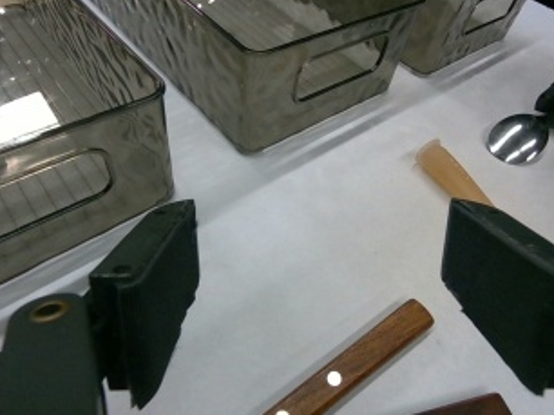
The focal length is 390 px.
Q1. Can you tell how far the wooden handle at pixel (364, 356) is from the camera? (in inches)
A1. 7.0

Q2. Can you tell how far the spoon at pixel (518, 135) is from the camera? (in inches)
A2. 11.7

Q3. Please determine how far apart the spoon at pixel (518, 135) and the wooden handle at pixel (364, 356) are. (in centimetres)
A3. 22.0

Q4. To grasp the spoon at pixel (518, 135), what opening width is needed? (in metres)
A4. 0.044

